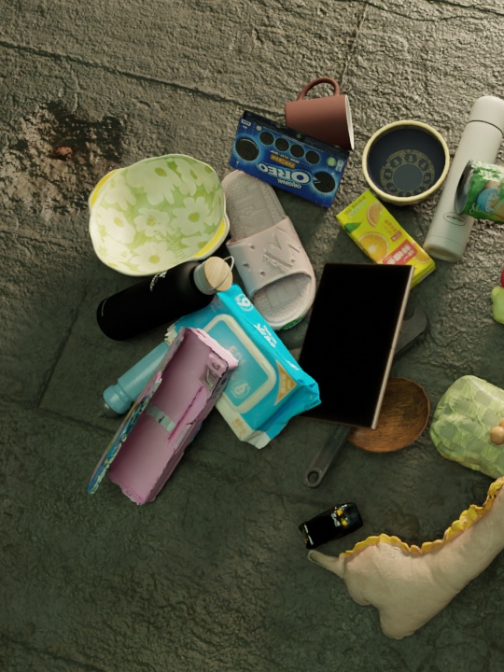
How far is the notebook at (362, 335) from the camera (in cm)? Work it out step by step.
Opposite edges: (370, 264), (331, 422)
True size ~ 20.6 cm
Size in the image = sqrt((370 - 331)**2 + (422 - 264)**2) = 163 px
Focal length ~ 860 px
Depth = focal length * true size / size in the image = 860 * 20.6 / 163 = 108.7 cm
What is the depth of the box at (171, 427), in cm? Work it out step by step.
Opposite edges: (196, 328), (93, 493)
True size ~ 23.6 cm
Size in the image = sqrt((196 - 93)**2 + (493 - 328)**2) = 195 px
Depth = focal length * true size / size in the image = 860 * 23.6 / 195 = 104.1 cm
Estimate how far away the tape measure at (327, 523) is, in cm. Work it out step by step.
Opposite edges: (302, 537), (360, 512)
True size ~ 7.5 cm
Size in the image = sqrt((360 - 302)**2 + (537 - 512)**2) = 63 px
Depth = focal length * true size / size in the image = 860 * 7.5 / 63 = 102.4 cm
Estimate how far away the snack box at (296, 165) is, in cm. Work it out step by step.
Opposite edges: (234, 138), (340, 181)
True size ~ 15.1 cm
Size in the image = sqrt((340 - 234)**2 + (181 - 138)**2) = 114 px
Depth = focal length * true size / size in the image = 860 * 15.1 / 114 = 113.9 cm
